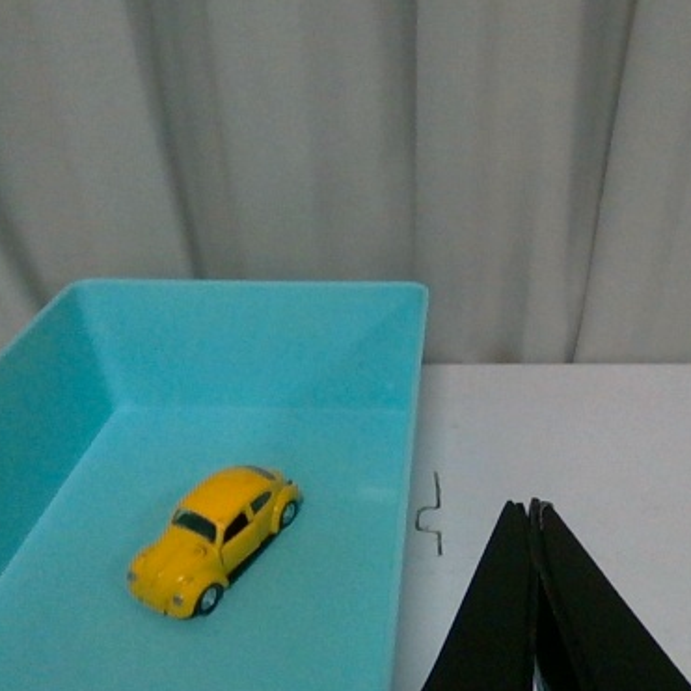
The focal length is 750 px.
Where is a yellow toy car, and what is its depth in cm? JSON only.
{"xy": [237, 507], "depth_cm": 40.0}
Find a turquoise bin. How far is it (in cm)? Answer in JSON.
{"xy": [10, 663], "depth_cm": 36.8}
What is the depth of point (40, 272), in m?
0.558
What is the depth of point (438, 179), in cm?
50.7
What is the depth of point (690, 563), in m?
0.437
